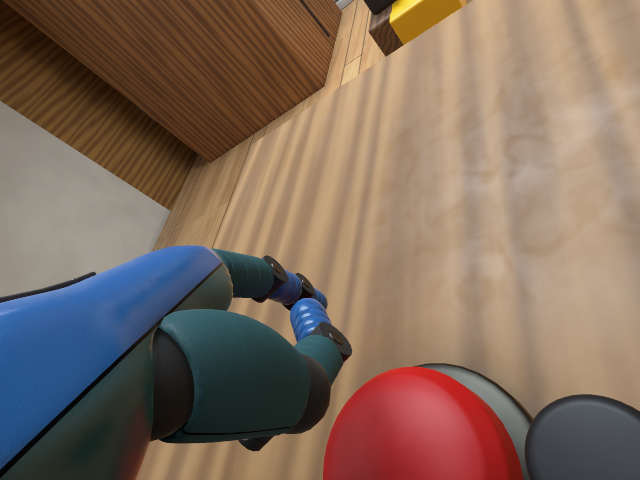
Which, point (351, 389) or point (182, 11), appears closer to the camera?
point (351, 389)

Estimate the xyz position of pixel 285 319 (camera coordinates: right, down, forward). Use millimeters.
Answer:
(-30, 69, 337)

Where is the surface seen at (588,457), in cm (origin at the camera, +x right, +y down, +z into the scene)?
(7.0, 5.7, 10.2)

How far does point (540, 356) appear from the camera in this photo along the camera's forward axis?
7.55 inches

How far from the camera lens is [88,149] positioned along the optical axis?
114.60 inches

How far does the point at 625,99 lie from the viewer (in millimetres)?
235

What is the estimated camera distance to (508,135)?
0.281 metres

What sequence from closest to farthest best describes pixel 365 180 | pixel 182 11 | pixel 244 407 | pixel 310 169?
pixel 244 407
pixel 365 180
pixel 310 169
pixel 182 11

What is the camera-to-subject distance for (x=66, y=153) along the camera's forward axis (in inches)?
109.53

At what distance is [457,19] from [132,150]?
3.279 m

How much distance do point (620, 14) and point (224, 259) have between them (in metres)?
0.322

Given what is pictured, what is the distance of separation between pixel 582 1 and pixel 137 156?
11.162ft

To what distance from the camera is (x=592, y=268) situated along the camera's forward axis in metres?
0.197

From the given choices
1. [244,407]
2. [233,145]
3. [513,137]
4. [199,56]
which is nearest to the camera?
[244,407]

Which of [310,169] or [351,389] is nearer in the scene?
[351,389]

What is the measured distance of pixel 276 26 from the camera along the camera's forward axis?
2.272 meters

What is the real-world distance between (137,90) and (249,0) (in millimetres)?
1126

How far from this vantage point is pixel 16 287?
234.4 centimetres

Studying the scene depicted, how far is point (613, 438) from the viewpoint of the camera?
3.97 inches

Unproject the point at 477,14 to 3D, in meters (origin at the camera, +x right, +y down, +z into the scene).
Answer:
(0.158, -0.227, 0.392)

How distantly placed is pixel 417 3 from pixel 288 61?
91.4 cm

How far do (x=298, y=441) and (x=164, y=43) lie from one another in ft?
9.005
